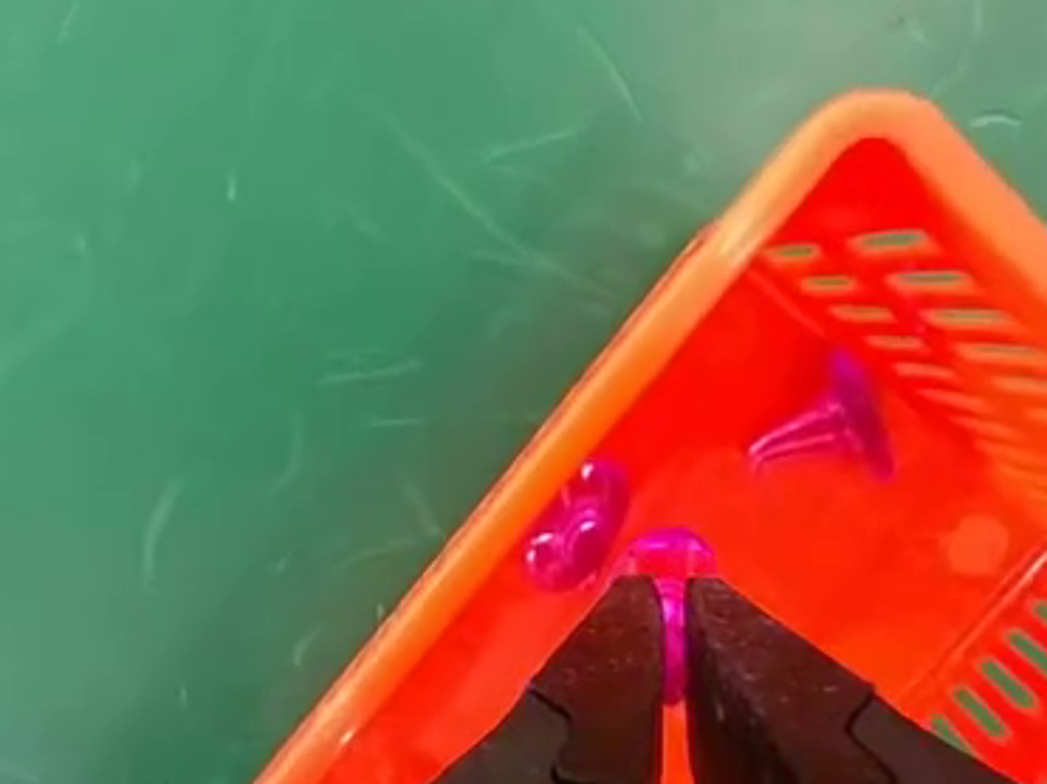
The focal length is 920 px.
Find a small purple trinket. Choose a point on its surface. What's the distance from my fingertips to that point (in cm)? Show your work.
Where the fingertips would meet: at (674, 616), depth ≈ 11.0 cm
Small purple trinket: at (585, 517), depth ≈ 14.9 cm
Ahead = object depth − fingertip depth = 14.9 − 11.0 = 3.9 cm
Right of the fingertips ≈ -1.1 cm
Down from the fingertips ≈ -0.9 cm
Straight-line distance = √(ahead² + right² + down²) = √(3.9² + (-1.1)² + (-0.9)²) = 4.2 cm
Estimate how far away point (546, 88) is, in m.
0.135
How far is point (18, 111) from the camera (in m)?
0.126
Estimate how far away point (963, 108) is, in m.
0.144
